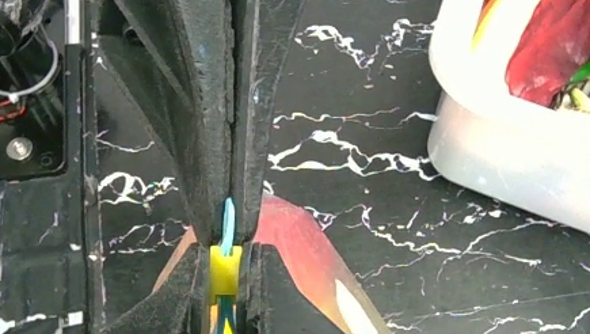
Q1. Which one is less deep in the scene, the spot at (174, 45) or the spot at (69, 97)? Answer in a sentence.
A1. From the camera's viewpoint, the closer of the spot at (174, 45) and the spot at (69, 97) is the spot at (174, 45).

Q2. Which one is less deep in the scene, the spot at (494, 211) or the spot at (411, 21)? Answer in a sentence.
A2. From the camera's viewpoint, the closer of the spot at (494, 211) and the spot at (411, 21) is the spot at (494, 211).

Q3. Which one is less deep in the scene, the spot at (128, 35) or the spot at (26, 93)? Answer in a sentence.
A3. From the camera's viewpoint, the closer of the spot at (128, 35) and the spot at (26, 93) is the spot at (128, 35).

Q4. please estimate depth for the spot at (455, 27)
Use centimetres. Answer in a sentence.
A4. The spot at (455, 27) has a depth from the camera of 35.8 centimetres.

Q5. Between the spot at (411, 21) and the spot at (174, 45), how far is it? Use centimetres. Answer in a sentence.
A5. As the crow flies, the spot at (174, 45) to the spot at (411, 21) is 42.4 centimetres.

